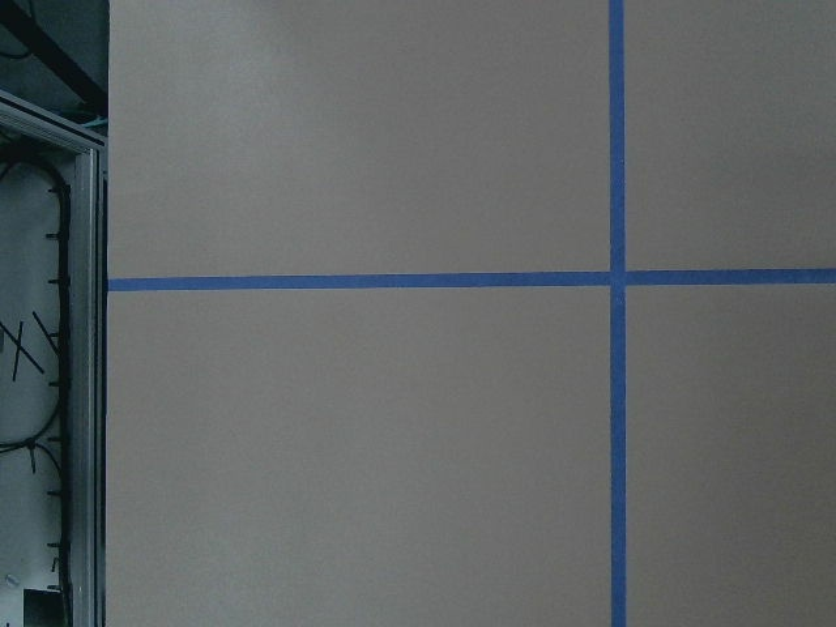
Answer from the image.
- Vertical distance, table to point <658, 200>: 0.0 inches
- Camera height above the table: 17.2 inches
